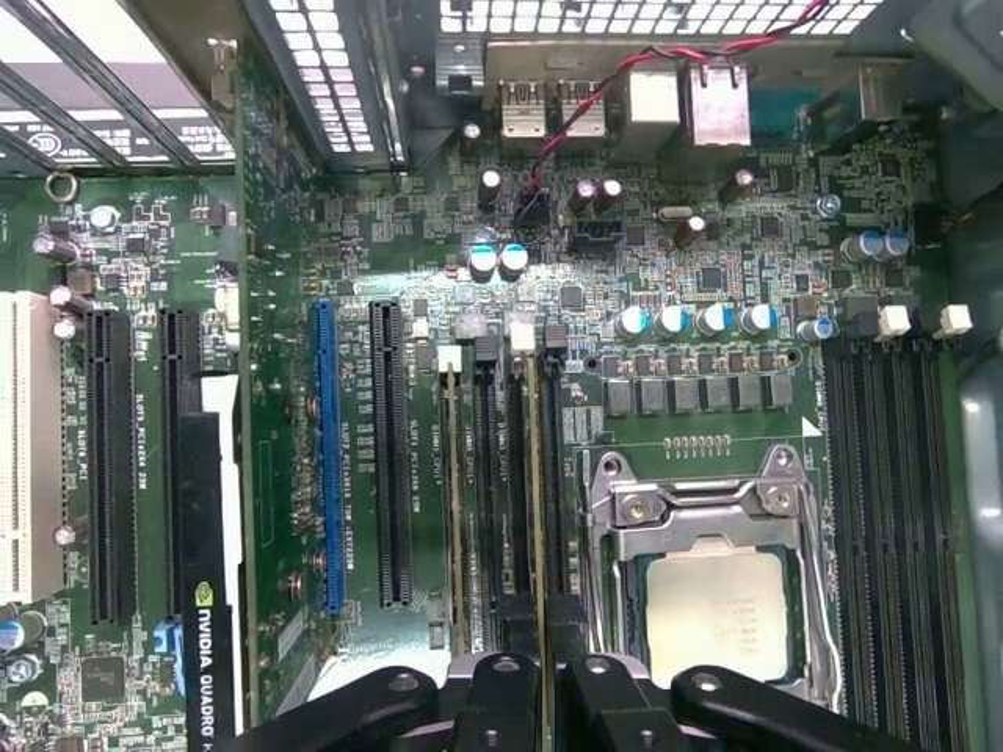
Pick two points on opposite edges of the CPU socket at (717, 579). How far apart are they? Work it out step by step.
Real size ~ 7.5 cm
Opposite edges: (585, 584), (823, 576)
Size in the image = sqrt((823 - 585)**2 + (584 - 576)**2) = 238 px
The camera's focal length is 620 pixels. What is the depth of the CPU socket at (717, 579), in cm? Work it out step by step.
Depth = focal length * real size / size in the image = 620 * 7.5 / 238 = 19.5 cm
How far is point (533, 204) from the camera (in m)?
0.181
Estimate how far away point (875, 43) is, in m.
0.170
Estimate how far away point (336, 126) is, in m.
0.164
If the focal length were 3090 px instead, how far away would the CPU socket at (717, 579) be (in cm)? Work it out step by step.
Depth = focal length * real size / size in the image = 3090 * 7.5 / 238 = 97.4 cm
